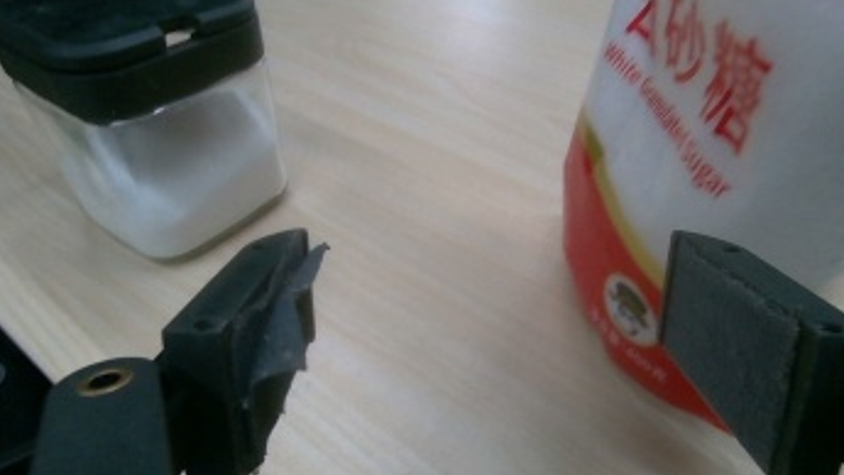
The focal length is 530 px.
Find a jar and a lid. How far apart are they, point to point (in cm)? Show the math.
Jar: at (125, 45), depth ~ 15.9 cm
Lid: at (81, 30), depth ~ 16.3 cm
Gap across the image ~ 1.7 cm
Depth gap = 16.3 - 15.9 = 0.4 cm
Distance = sqrt(gap across the image**2 + depth gap**2) = sqrt(1.7**2 + 0.4**2) = 1.7 cm
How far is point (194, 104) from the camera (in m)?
0.184
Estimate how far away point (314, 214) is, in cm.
24.0
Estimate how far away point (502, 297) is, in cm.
20.5
